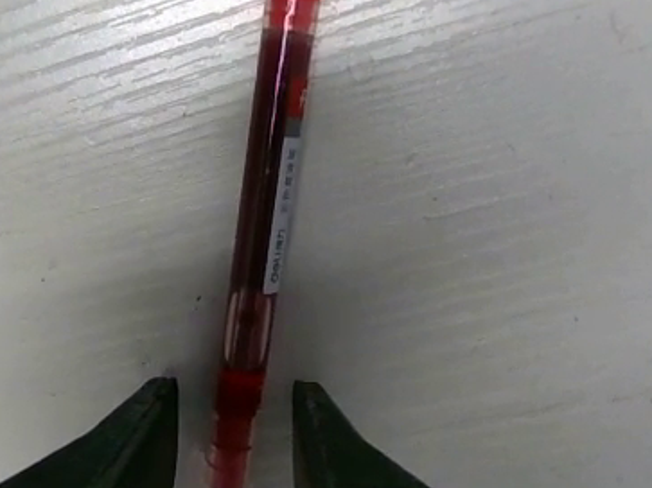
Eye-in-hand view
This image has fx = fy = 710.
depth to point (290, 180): 136 mm
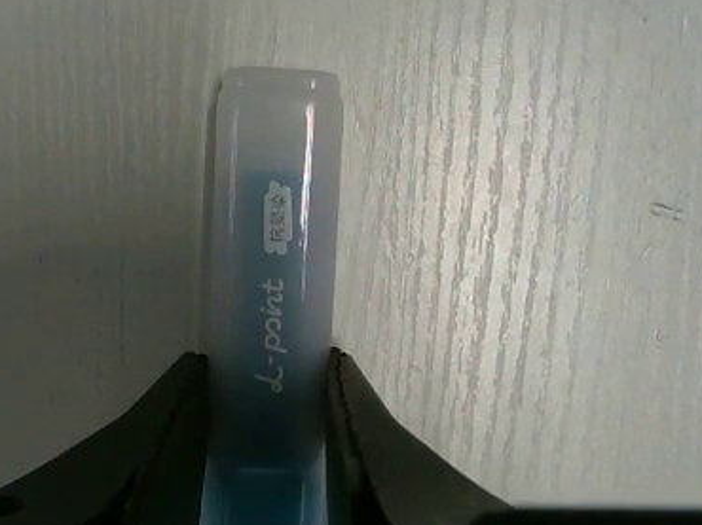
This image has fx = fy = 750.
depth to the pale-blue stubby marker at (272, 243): 137 mm
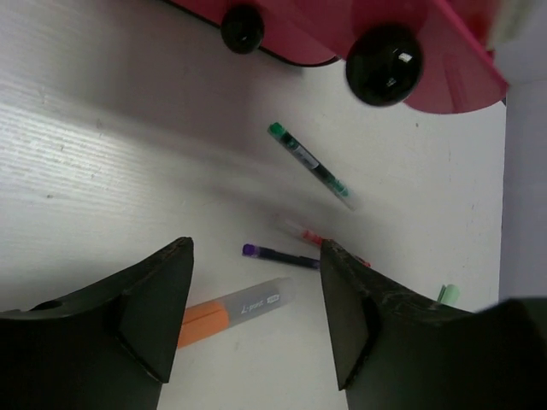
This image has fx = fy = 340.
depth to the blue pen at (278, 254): 289 mm
